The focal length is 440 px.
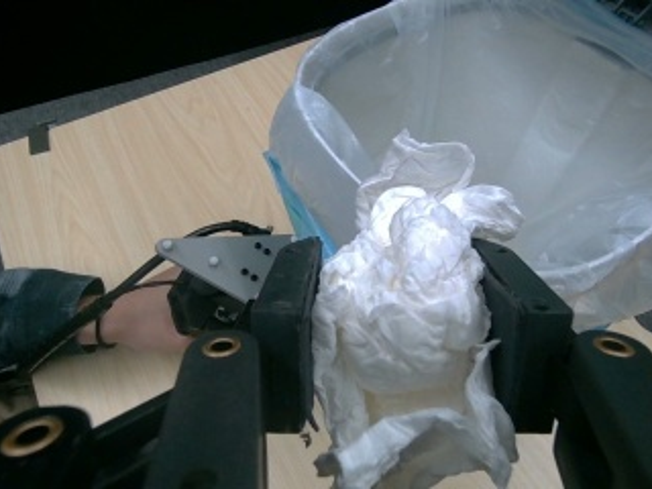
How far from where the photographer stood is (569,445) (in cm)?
6.7

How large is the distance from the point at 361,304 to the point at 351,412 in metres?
0.021

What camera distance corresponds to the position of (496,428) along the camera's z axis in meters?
0.076

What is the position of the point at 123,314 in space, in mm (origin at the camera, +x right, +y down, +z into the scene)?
(-154, 54, 348)

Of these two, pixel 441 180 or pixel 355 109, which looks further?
pixel 355 109

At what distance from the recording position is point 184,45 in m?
1.131

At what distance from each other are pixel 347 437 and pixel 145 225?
0.444m

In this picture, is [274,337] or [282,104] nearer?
[274,337]

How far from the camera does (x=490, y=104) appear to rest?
0.330 m

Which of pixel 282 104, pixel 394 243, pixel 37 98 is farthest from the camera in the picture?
pixel 37 98

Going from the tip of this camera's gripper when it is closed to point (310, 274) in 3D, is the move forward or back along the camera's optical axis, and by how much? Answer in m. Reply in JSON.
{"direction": "back", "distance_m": 0.024}

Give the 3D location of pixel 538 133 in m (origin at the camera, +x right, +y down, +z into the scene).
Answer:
(0.159, -0.083, 0.321)

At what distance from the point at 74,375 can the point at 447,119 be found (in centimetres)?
37.7

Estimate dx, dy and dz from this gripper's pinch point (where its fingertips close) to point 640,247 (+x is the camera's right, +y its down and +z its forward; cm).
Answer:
(11.4, -0.5, 6.3)

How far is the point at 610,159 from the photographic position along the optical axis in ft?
0.909

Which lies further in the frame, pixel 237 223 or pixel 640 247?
pixel 237 223

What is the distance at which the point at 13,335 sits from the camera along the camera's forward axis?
0.344 m

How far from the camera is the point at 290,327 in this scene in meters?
0.073

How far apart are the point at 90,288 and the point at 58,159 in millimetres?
238

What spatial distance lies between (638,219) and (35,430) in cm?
21.1

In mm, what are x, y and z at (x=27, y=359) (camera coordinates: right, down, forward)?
(-230, 89, 356)

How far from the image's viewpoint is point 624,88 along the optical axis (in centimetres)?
25.5

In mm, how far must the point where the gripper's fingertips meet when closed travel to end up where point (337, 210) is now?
94

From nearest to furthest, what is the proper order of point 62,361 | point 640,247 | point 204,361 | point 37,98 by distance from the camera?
point 204,361 < point 640,247 < point 62,361 < point 37,98

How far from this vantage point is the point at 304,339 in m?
0.077

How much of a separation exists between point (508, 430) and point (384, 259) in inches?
1.49

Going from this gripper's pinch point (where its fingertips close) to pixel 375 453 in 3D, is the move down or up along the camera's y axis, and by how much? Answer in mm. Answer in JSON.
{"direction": "down", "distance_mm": 30}
